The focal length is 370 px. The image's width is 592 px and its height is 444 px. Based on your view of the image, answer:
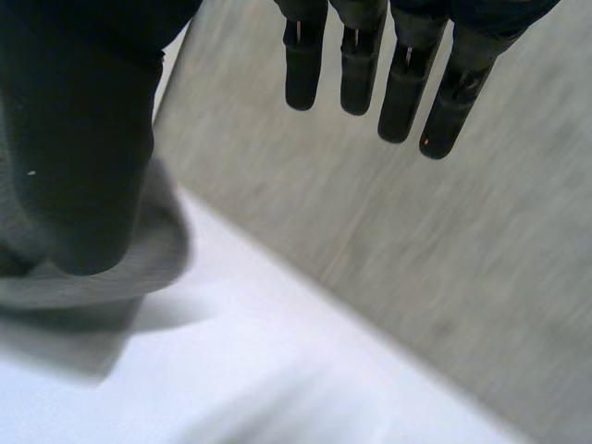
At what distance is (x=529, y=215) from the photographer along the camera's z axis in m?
0.507

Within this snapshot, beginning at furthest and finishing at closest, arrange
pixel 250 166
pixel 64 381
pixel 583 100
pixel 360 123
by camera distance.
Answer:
pixel 250 166 → pixel 360 123 → pixel 583 100 → pixel 64 381

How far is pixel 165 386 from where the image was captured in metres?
0.311

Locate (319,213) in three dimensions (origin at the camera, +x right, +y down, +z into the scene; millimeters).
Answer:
(49, -11, 674)

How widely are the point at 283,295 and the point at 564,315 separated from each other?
0.395 meters

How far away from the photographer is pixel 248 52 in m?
0.765

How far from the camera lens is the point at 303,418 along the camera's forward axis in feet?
1.153

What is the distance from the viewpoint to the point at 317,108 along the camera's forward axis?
0.679 metres

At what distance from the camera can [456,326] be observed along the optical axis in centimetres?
55.3

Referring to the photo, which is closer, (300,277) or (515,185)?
(515,185)

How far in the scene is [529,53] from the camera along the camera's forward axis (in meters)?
0.511

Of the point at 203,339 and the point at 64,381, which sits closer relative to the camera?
the point at 64,381

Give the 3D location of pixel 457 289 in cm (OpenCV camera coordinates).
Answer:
(25.1, 10.8, 55.3)

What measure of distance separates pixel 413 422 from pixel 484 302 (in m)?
0.211

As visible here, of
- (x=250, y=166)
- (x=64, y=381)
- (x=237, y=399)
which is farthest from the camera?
(x=250, y=166)

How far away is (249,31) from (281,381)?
2.252 ft

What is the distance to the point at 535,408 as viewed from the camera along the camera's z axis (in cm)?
50.0

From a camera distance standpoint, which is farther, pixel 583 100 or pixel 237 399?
pixel 583 100

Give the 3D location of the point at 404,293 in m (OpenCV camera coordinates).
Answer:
(0.182, 0.122, 0.594)

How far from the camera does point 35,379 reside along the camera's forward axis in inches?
10.40

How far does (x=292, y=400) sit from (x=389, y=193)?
368 millimetres

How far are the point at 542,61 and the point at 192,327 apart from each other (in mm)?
579

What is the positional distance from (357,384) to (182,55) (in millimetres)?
803
